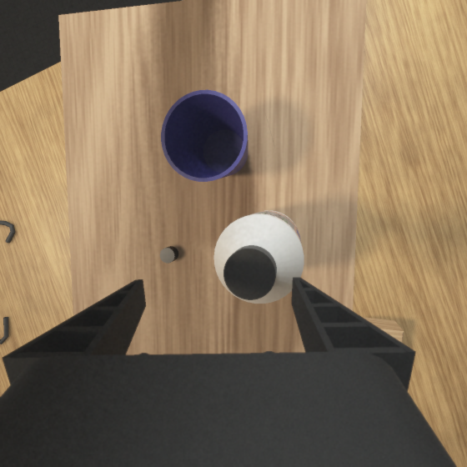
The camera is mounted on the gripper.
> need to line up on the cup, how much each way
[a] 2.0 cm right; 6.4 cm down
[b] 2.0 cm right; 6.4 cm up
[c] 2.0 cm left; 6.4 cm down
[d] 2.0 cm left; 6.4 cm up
d
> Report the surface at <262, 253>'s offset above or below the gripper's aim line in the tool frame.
0.7 cm up.
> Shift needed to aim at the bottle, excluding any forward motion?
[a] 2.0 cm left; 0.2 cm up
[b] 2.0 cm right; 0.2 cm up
b
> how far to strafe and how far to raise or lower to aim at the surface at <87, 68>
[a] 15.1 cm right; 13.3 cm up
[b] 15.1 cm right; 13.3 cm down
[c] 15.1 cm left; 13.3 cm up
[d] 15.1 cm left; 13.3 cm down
c
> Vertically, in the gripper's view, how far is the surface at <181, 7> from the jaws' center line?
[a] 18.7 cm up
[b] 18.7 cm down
a
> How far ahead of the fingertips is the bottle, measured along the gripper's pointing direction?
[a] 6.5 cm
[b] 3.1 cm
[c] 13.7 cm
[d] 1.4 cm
b
